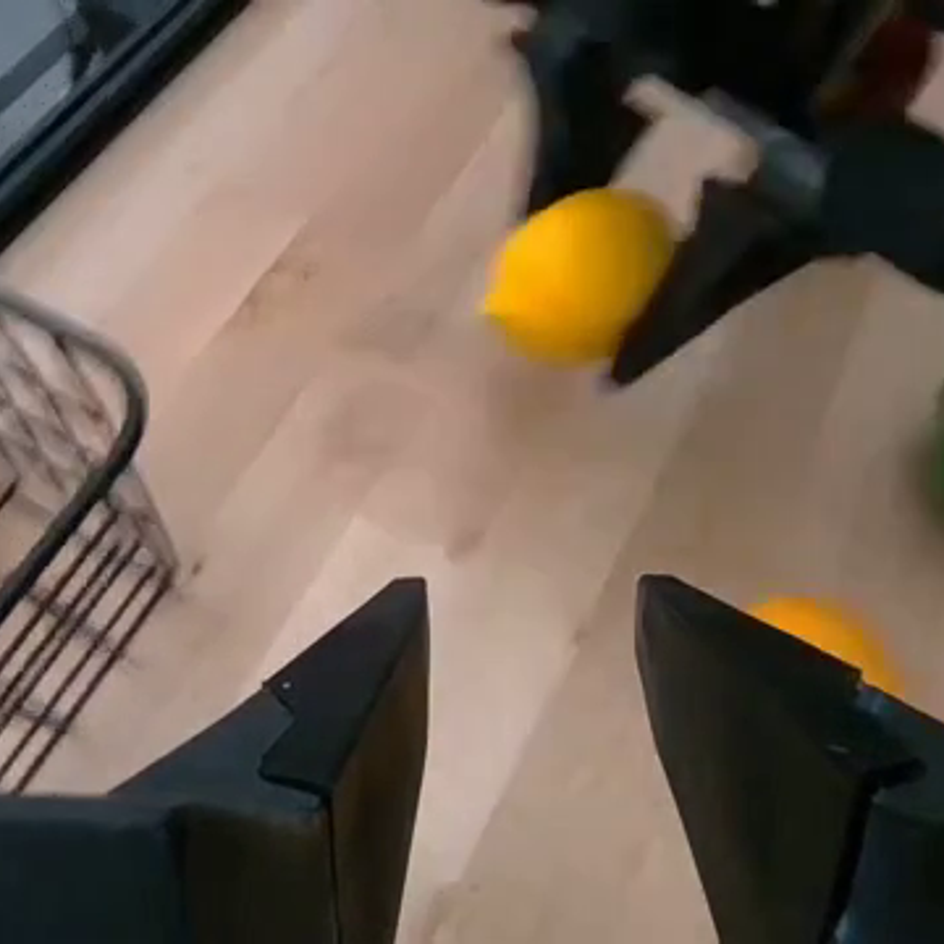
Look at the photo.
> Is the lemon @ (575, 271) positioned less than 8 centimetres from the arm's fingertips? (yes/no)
No.
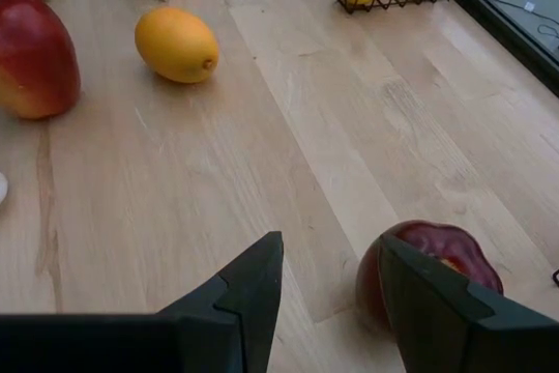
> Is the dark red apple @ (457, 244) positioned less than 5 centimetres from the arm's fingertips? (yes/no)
No.
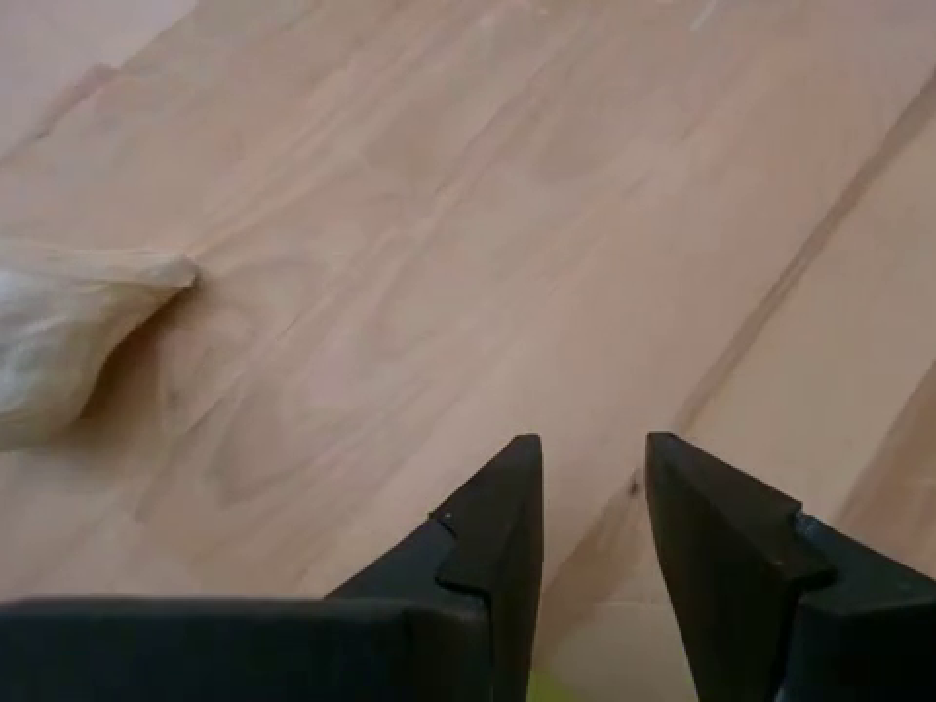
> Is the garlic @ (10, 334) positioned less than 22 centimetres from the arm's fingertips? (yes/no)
Yes.
